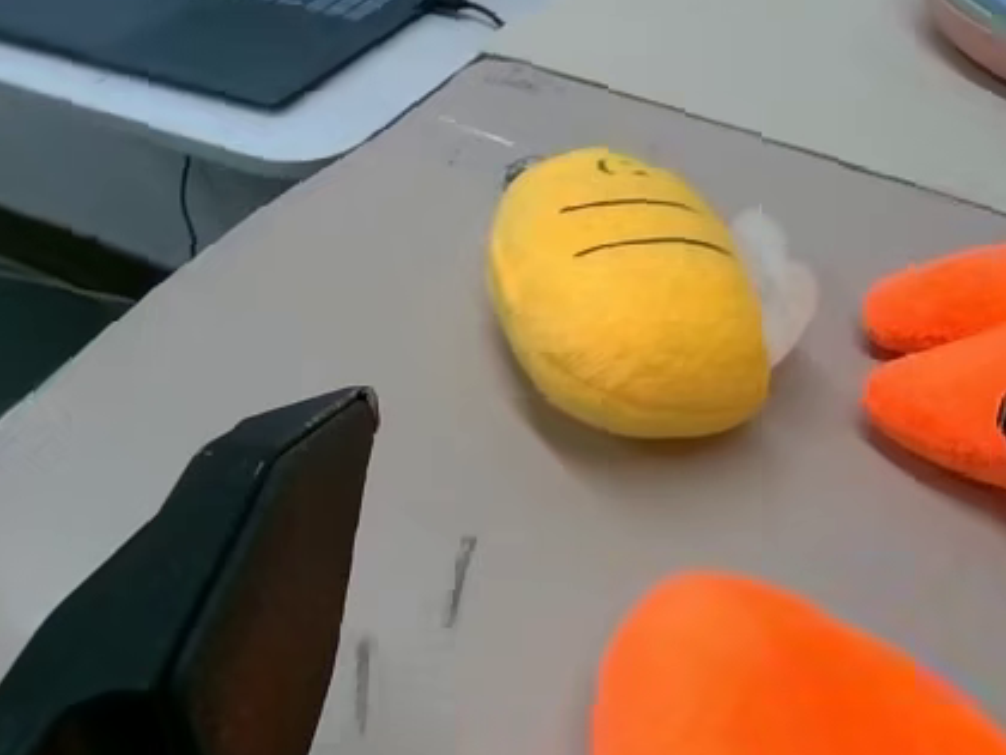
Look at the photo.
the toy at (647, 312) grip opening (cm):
9
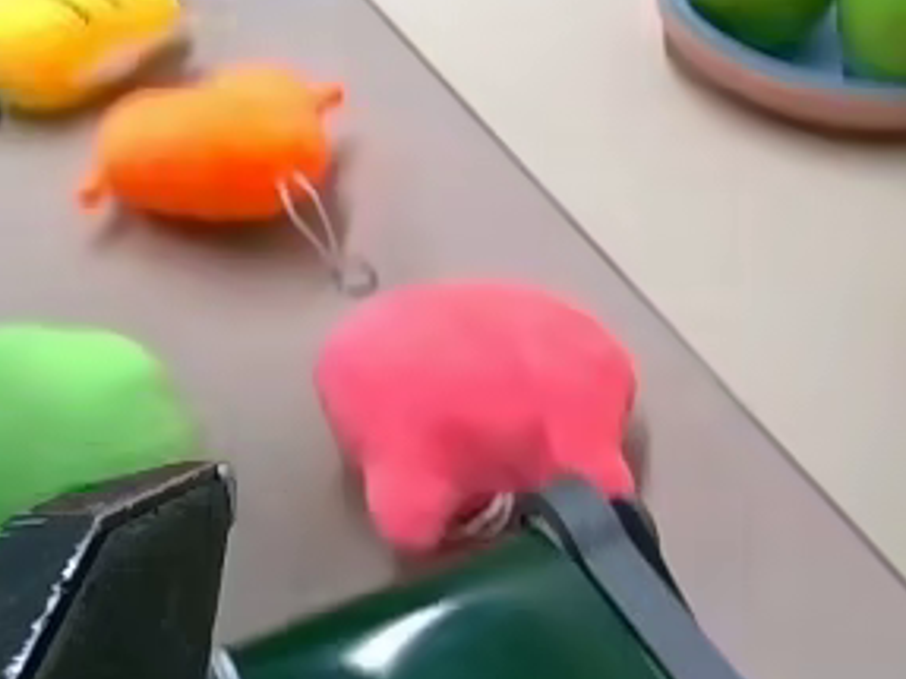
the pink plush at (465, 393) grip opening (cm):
9
